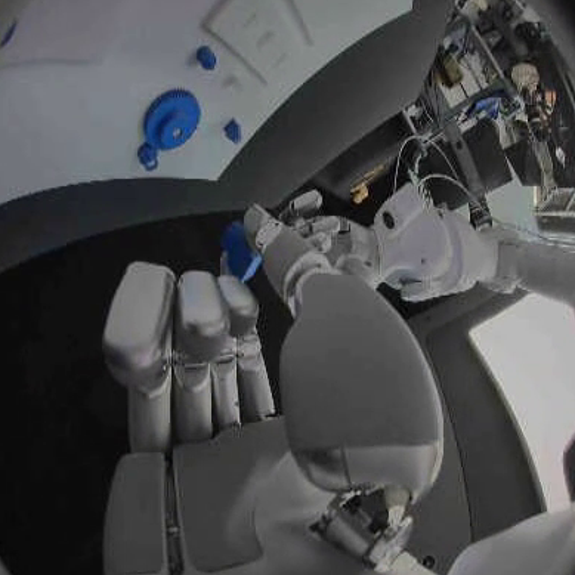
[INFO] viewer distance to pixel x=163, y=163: 0.203 m
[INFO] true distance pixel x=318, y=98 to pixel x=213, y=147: 0.188 m
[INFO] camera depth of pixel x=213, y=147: 0.245 m
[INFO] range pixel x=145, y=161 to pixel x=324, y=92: 0.285 m
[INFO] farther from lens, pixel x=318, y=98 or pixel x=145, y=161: Pixel x=318, y=98
